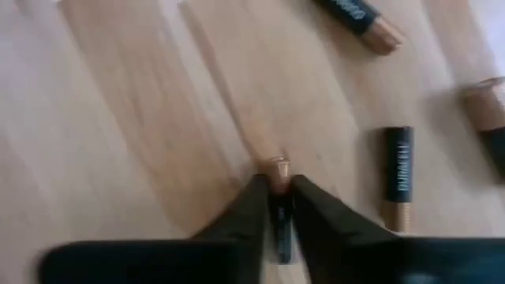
[INFO] closest to fingertips between the black-and-copper battery at pixel (398,135) and the copper-topped dark cylindrical battery at pixel (484,95): black-and-copper battery
